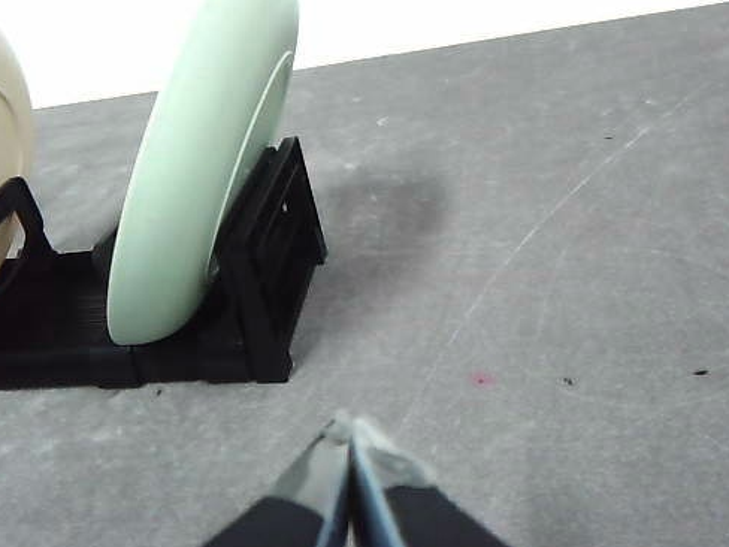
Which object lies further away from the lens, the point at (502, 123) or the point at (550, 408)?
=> The point at (502, 123) is more distant.
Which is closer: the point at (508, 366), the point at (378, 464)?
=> Should be the point at (378, 464).
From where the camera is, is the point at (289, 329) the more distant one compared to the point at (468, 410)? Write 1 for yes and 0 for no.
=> 1
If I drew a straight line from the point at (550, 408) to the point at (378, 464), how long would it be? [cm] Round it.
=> They're about 19 cm apart.
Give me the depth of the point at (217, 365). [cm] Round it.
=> Maybe 33 cm.
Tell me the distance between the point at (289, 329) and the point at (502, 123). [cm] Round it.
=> approx 28 cm
